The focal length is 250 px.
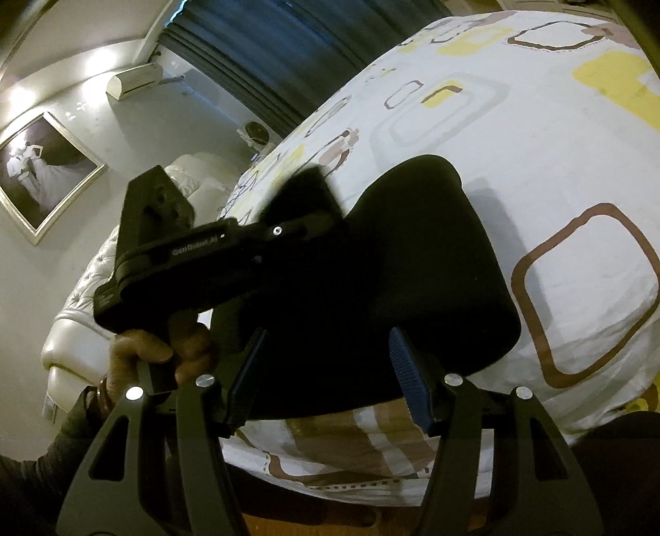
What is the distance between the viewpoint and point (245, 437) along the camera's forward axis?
270mm

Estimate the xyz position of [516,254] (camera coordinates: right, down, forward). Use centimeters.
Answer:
(12.6, -0.8, 13.8)

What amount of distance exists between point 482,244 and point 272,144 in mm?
2523

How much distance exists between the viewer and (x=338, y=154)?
0.522 m

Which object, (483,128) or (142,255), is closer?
(142,255)

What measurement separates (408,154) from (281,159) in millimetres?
898

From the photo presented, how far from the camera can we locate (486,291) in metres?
0.106

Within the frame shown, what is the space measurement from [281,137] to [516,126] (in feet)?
10.615

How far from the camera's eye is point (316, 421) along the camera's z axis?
0.188 m

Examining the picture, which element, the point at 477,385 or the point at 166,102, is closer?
the point at 477,385

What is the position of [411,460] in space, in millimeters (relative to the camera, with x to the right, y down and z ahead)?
(64, 154, 149)

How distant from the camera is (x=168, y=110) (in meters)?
1.970

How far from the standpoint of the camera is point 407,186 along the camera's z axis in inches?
6.89

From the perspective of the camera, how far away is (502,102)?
0.710 feet

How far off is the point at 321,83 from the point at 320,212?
3.076 meters

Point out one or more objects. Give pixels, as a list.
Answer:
- white padded headboard (73, 329)
- bed (536, 144)
- pants (412, 269)

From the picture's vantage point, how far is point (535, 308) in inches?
4.36

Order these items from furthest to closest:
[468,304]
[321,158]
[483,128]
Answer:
[321,158] > [483,128] > [468,304]
